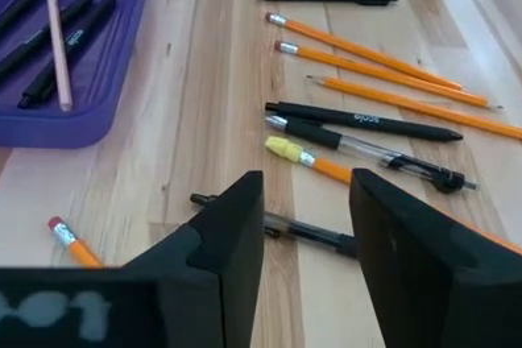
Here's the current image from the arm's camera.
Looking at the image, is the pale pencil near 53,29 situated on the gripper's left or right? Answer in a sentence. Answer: Relative to the gripper, the pale pencil near 53,29 is on the left.
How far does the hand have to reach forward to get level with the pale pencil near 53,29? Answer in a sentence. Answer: The axial distance from the jaws to the pale pencil near 53,29 is 225 millimeters.
